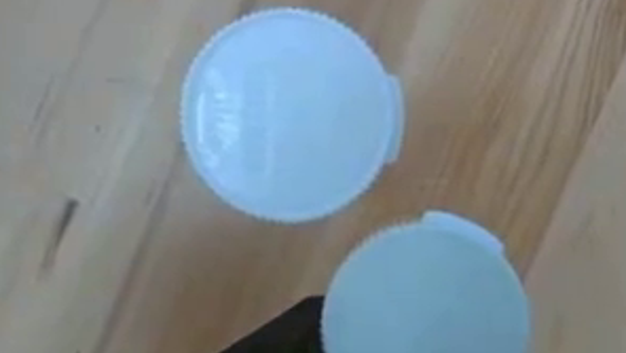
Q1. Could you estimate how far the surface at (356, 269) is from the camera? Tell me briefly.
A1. Roughly 86 mm from the viewpoint.

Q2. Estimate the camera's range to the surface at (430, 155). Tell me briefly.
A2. Close to 146 mm.

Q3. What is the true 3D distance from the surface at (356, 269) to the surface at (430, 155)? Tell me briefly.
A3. Somewhere around 65 mm.

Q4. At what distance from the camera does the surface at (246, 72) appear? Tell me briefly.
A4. I'd say 87 mm.

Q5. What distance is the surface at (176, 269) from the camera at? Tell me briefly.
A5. Depth: 150 mm.

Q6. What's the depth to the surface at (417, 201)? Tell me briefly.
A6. Its depth is about 146 mm.

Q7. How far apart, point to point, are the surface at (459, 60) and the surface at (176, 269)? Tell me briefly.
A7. Somewhere around 75 mm.

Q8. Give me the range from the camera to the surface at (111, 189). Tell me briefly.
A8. 152 mm.

